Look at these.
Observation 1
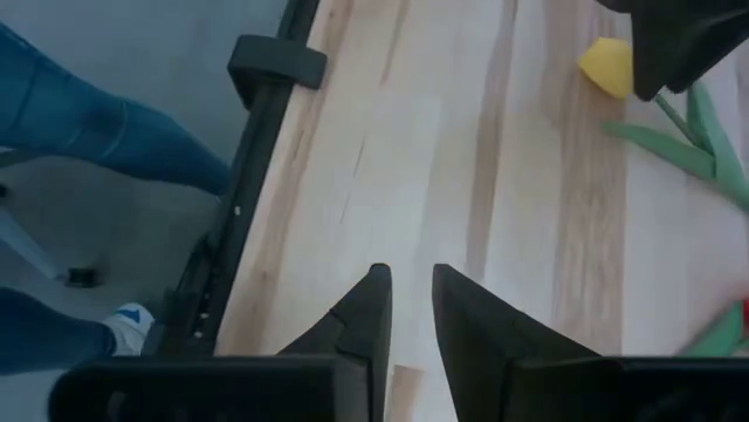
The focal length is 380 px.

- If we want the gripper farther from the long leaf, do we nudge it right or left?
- Left.
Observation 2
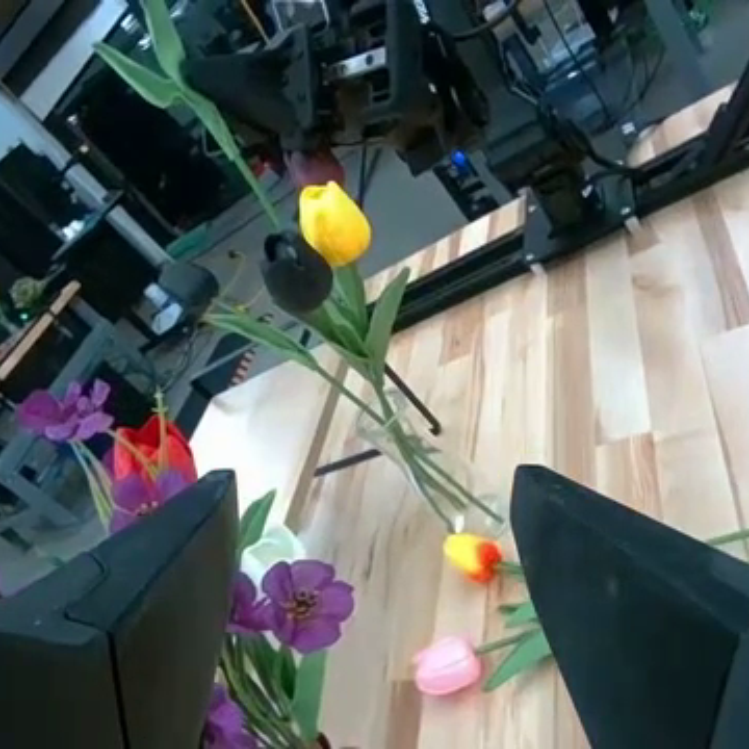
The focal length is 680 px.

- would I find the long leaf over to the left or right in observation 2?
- Left.
